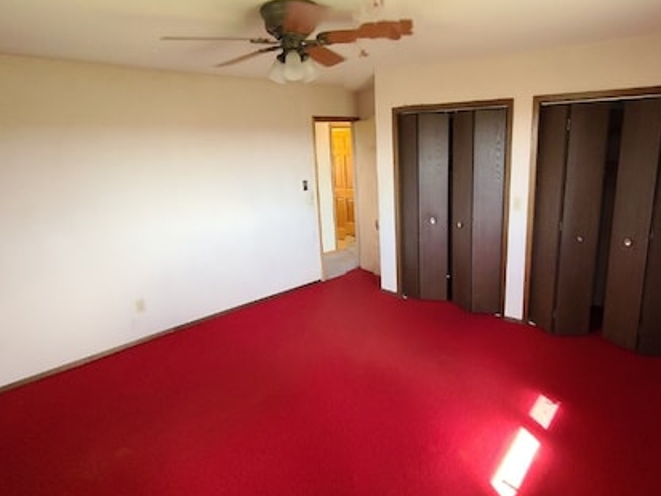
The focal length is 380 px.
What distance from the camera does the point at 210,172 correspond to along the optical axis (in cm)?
358

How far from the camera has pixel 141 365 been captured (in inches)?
124

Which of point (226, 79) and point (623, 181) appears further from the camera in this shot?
point (226, 79)

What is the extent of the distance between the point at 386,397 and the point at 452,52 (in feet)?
8.03

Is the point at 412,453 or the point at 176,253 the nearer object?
the point at 412,453

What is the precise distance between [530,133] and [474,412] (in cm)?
204

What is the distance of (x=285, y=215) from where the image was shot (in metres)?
4.15

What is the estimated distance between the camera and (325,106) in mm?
4168

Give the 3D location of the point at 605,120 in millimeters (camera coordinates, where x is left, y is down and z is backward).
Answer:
(-1950, -899, -2406)

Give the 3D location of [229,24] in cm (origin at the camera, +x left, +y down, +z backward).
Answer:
(51, -118, -204)

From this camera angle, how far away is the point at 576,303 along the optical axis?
284 cm

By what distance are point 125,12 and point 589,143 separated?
2.91 meters

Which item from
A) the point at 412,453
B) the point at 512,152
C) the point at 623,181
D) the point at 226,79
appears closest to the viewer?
the point at 412,453

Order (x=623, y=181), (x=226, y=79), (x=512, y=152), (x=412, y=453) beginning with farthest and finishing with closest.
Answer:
(x=226, y=79), (x=512, y=152), (x=623, y=181), (x=412, y=453)

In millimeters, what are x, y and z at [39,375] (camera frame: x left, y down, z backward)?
(2001, 871, -3110)

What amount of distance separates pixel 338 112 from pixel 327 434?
3306 mm

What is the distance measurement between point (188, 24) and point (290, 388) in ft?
7.29

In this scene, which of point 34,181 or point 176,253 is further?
point 176,253

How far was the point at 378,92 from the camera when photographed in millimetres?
3488

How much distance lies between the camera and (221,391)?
2716 mm

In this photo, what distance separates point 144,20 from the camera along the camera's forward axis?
6.50 ft

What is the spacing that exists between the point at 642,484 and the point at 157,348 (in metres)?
3.27

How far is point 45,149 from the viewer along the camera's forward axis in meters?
2.87
